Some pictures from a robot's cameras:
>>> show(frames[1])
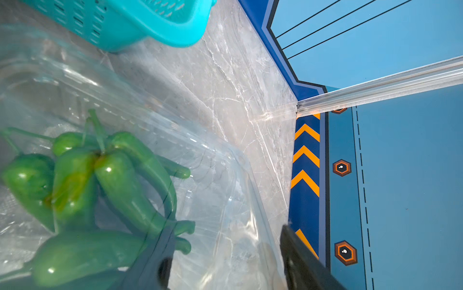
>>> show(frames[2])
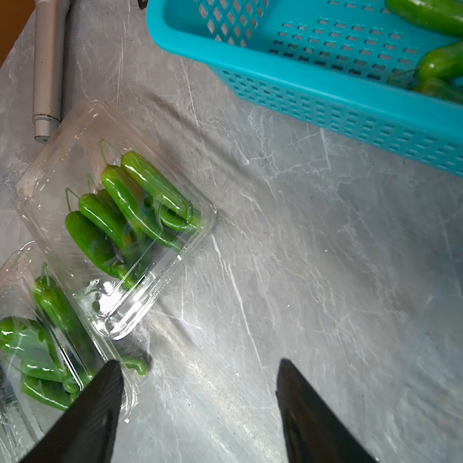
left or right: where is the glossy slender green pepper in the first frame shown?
Left
